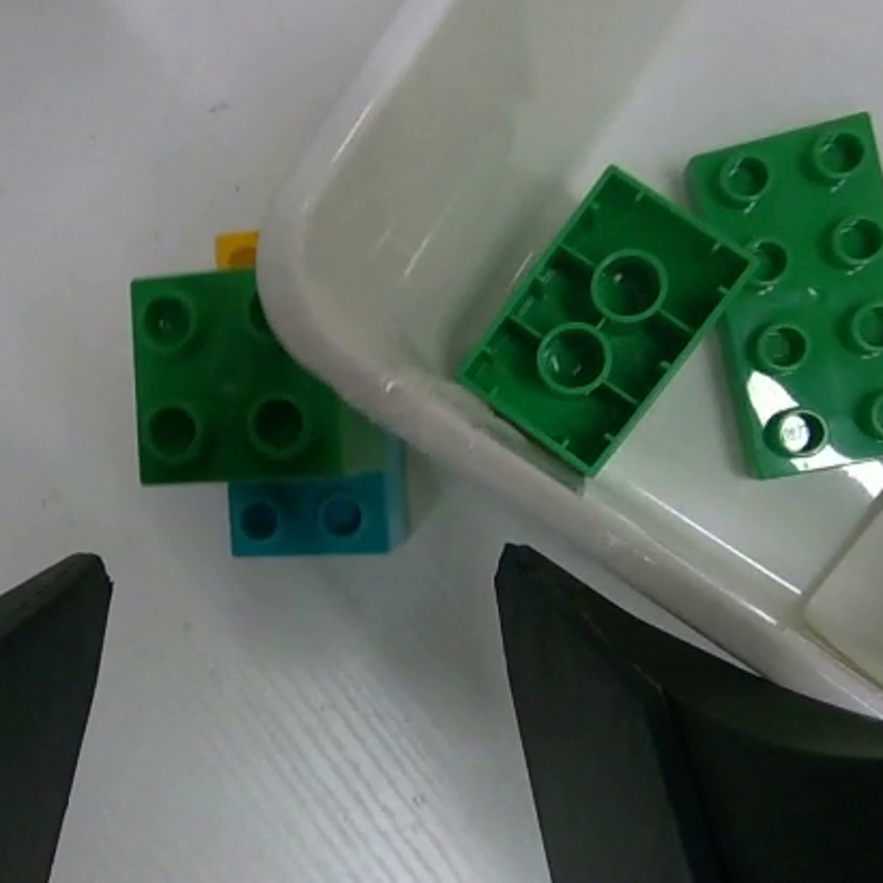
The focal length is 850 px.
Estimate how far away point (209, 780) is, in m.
0.198
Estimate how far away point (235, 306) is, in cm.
12.2
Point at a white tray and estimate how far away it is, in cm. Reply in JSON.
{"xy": [725, 33], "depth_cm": 16.6}
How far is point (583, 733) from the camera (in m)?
0.101
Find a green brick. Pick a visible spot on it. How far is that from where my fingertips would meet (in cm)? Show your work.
Where the fingertips would meet: at (301, 569), depth ≈ 14.9 cm
Green brick: at (830, 387), depth ≈ 15.5 cm
Forward = object depth - fingertip depth = 15.5 - 14.9 = 0.6 cm
Right of the fingertips ≈ 9.7 cm
Down from the fingertips ≈ -3.2 cm
Straight-line distance = √(forward² + right² + down²) = √(0.6² + 9.7² + (-3.2)²) = 10.2 cm
